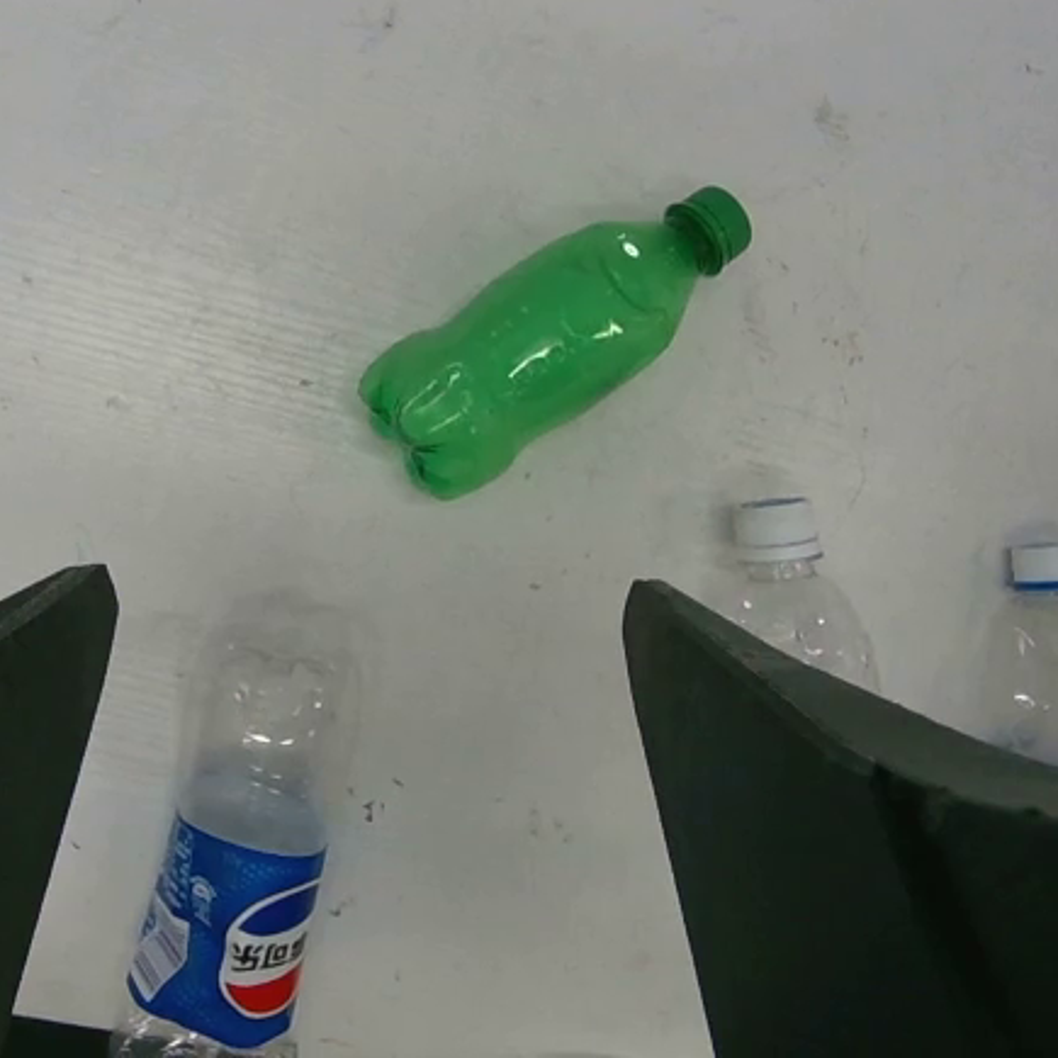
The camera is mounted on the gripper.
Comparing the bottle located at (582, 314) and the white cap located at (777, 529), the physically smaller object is the white cap.
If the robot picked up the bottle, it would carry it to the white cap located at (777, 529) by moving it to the right in the frame.
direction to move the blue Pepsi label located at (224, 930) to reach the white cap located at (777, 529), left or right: right
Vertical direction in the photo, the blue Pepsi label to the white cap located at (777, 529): up.
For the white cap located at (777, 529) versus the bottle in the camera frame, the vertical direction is down.
